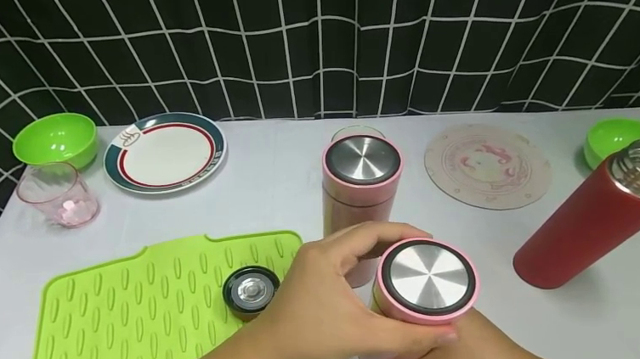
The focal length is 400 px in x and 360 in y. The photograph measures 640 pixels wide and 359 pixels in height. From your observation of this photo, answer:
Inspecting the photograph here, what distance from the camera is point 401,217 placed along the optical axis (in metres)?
0.547

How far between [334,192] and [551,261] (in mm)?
282

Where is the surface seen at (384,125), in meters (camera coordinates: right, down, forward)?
(0.103, -0.093, 0.654)

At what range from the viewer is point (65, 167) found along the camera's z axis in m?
0.539

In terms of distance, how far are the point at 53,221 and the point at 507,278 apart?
0.599 metres

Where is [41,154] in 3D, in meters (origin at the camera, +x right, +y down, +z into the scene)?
(-0.395, -0.038, 0.578)

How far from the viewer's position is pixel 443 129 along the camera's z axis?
2.105ft

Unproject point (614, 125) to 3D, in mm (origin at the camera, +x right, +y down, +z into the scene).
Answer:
(399, -81, 565)

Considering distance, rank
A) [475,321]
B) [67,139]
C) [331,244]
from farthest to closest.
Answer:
[67,139], [475,321], [331,244]

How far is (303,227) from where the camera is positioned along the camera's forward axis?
54.2cm

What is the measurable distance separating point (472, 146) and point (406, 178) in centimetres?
11.8

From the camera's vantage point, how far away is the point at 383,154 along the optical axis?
1.050 feet

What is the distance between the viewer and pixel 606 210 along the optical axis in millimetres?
367

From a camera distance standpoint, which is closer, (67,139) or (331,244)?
(331,244)

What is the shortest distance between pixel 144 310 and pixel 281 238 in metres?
0.188

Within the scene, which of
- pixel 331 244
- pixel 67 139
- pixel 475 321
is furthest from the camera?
pixel 67 139

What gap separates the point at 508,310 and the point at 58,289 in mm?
536

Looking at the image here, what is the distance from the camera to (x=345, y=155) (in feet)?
1.059

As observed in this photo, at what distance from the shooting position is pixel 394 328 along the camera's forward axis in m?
0.238

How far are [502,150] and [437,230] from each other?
187mm

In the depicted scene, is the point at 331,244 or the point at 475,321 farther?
the point at 475,321

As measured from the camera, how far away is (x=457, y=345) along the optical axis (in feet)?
1.049
